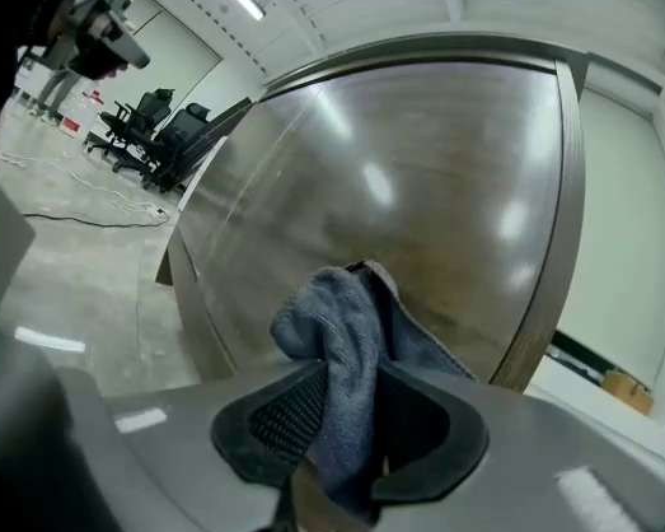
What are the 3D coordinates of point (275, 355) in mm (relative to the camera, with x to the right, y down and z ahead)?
(-47, 72, 144)

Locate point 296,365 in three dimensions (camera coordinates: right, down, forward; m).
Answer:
(-0.019, 0.050, 0.090)

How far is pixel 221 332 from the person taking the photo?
7.57 inches

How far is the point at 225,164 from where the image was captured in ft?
1.311

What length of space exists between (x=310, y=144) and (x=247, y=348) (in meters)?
0.238

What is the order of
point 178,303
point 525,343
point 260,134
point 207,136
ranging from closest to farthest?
point 525,343 < point 178,303 < point 260,134 < point 207,136

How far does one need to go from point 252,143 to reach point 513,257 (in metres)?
0.458

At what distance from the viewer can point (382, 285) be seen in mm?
110

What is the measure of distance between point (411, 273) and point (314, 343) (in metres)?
0.069

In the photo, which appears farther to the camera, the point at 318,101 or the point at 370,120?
the point at 318,101

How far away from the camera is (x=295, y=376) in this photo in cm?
7.9

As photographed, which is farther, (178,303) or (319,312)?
(178,303)

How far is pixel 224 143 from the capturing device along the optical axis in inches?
19.60

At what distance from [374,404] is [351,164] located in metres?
0.184

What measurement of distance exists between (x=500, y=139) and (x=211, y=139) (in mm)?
2966

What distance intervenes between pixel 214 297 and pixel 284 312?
165mm

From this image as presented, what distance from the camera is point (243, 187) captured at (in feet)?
0.936

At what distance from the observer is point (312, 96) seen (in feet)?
0.958

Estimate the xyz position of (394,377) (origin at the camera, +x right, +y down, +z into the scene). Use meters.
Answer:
(0.027, 0.051, 0.076)

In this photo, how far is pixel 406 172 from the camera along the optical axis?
0.424 feet

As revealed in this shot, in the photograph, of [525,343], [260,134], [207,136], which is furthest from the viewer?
[207,136]

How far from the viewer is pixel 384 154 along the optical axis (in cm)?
14.7

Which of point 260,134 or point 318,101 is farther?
point 260,134
